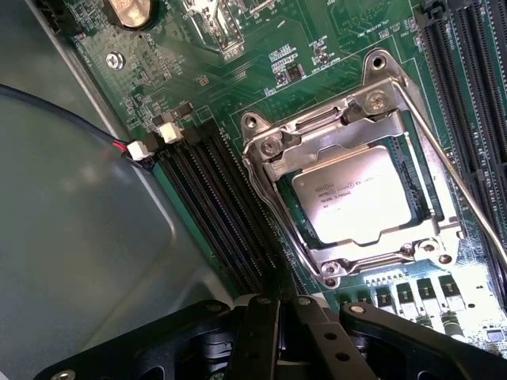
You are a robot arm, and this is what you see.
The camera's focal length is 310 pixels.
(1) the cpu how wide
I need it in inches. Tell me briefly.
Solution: The real width of the cpu is roughly 1.7 inches.
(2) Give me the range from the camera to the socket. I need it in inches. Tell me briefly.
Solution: The scene depth at the socket is 5.4 inches.
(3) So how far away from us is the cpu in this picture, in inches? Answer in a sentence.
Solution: From the viewpoint of this photo, the cpu is 5.3 inches away.
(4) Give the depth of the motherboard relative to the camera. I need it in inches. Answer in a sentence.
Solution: From where the picture was taken, the motherboard is about 5.6 inches away.
